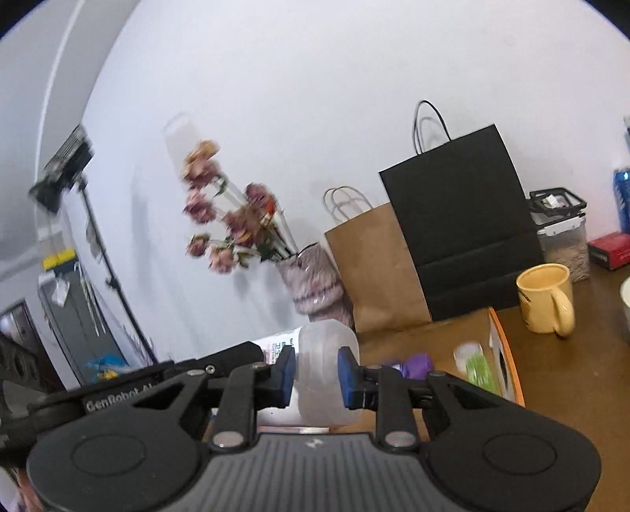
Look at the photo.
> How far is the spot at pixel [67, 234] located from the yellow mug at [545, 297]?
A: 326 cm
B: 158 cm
A
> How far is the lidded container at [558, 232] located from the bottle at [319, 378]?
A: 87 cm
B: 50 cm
B
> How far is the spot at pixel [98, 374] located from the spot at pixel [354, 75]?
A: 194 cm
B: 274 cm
B
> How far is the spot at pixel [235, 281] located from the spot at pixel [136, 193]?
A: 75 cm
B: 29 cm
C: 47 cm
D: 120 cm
A
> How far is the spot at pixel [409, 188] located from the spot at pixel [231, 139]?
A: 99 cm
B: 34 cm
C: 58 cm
C
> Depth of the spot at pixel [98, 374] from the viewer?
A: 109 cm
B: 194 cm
B
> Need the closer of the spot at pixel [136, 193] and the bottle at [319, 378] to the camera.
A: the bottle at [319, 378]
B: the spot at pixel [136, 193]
A
